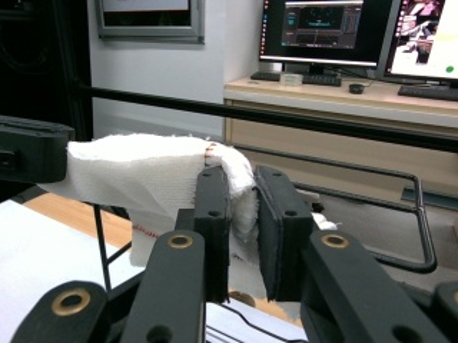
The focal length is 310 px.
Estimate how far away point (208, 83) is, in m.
1.48
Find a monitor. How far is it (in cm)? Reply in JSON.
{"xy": [319, 32], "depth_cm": 155.6}
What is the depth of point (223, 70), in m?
1.42
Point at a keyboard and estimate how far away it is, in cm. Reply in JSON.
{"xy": [435, 93], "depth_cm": 124.3}
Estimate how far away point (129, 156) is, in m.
0.14
